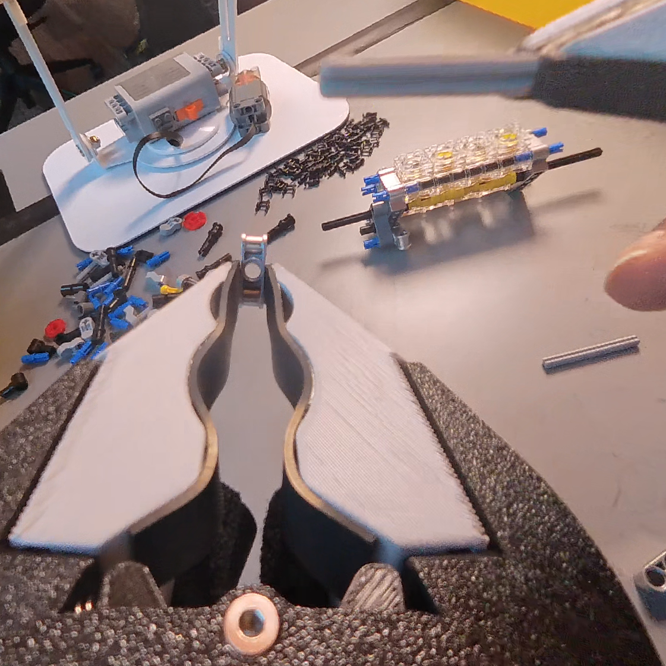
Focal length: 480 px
Question: What's the distance from my viewpoint to the surface at [10, 302]?
Answer: about 28.7 cm

Question: Please tell me the depth of the surface at [461, 43] as seen from the camera.
Answer: about 39.6 cm

Question: In three-dimensional space, how far apart are the surface at [277, 153] and the surface at [555, 621]?
Answer: about 32.6 cm

Question: How far does the camera sit from the surface at [555, 621]?
Answer: about 6.2 cm

